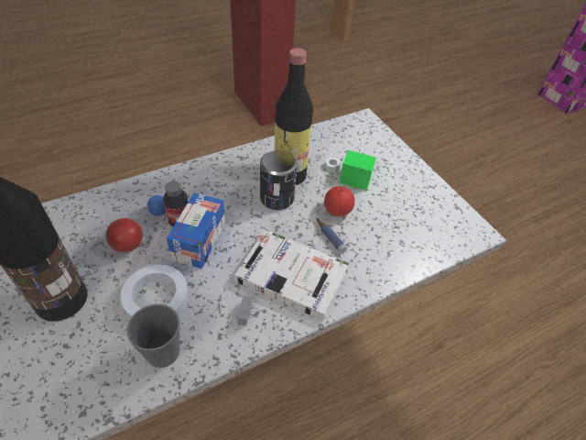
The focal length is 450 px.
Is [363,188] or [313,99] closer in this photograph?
[363,188]

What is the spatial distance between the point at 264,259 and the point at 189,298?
152mm

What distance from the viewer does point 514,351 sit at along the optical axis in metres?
1.465

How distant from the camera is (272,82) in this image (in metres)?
2.016

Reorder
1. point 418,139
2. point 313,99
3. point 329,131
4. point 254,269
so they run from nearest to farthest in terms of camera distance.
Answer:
1. point 254,269
2. point 329,131
3. point 418,139
4. point 313,99

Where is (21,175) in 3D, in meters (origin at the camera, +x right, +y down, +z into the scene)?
(-1.122, -0.184, 1.867)

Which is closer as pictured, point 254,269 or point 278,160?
point 254,269

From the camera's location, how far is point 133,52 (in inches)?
100.26

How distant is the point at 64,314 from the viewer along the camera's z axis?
2.514 ft

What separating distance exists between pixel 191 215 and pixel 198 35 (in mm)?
2199

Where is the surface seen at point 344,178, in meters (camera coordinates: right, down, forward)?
(0.117, -0.094, 1.018)

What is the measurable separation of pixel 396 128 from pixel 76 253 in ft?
5.617

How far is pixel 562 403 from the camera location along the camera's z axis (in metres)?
1.361

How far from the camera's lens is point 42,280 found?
2.259 feet

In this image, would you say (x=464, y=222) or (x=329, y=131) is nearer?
(x=464, y=222)

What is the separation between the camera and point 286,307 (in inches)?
32.03

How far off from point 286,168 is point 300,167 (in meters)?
0.096

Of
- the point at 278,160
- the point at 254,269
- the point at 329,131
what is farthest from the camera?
the point at 329,131

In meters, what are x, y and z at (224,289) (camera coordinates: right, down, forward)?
(-0.126, 0.127, 0.832)

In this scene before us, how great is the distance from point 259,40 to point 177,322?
1461mm

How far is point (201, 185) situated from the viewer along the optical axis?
1.004 m

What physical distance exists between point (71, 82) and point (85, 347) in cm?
198.8

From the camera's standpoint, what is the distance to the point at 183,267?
859 millimetres
